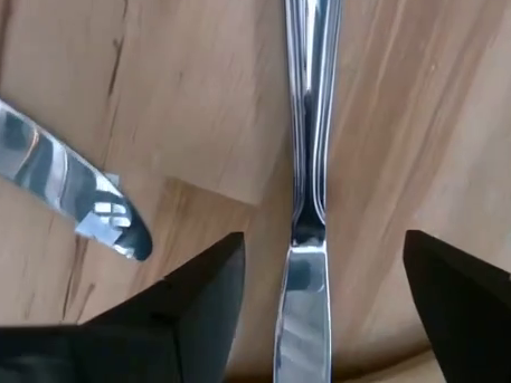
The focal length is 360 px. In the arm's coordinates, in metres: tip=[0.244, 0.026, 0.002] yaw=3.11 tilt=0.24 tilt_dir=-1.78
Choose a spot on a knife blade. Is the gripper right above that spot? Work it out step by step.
Knife blade: at (38, 164)
Spot straight below the gripper: (328, 235)
Offset right in the image ≈ -0.093 m
Offset up in the image ≈ 0.023 m
Image right, in the arm's axes = (cos(yaw), sin(yaw)) = (cos(3.11), sin(3.11)) = (-1.000, 0.032)
Image up, in the arm's axes = (-sin(yaw), cos(yaw)) = (-0.032, -1.000)
Move = offset right · image right + offset up · image up = -0.093 · (-1.000, 0.032) + 0.023 · (-0.032, -1.000) = (0.092, -0.026) m
Target = tip + move = (0.244, 0.026) + (0.092, -0.026) = (0.336, 0.000) m
Distance to move = √(0.092² + (-0.026)²) = 0.096 m
Lined up (within 0.02 m)? 0.096 ≥ 0.02, so no
